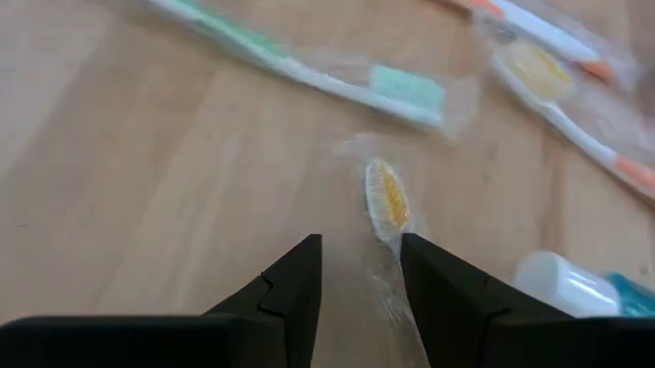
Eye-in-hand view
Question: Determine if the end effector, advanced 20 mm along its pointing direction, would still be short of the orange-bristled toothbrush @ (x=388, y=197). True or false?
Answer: false

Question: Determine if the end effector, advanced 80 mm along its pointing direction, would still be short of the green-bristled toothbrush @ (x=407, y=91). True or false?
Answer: false

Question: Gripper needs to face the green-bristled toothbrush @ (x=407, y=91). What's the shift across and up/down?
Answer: 19 mm to the right, 47 mm up

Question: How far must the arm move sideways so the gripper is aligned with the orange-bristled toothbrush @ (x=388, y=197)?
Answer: 10 mm to the right

